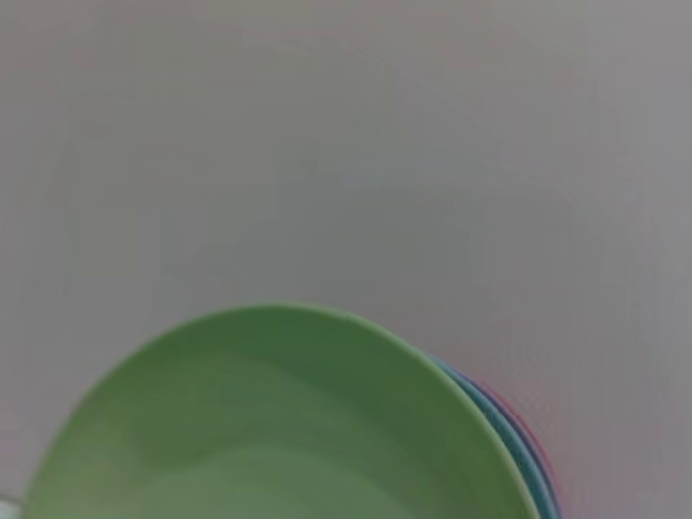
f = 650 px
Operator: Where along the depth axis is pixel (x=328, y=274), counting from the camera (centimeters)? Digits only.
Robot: 43.6
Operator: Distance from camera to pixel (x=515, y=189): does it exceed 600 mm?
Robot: Nope.
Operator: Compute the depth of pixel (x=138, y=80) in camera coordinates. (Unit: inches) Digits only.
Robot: 17.0
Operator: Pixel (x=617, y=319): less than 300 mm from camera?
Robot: Nope.
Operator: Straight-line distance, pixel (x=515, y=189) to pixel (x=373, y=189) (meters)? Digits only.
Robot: 0.091
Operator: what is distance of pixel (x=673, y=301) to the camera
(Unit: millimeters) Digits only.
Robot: 391
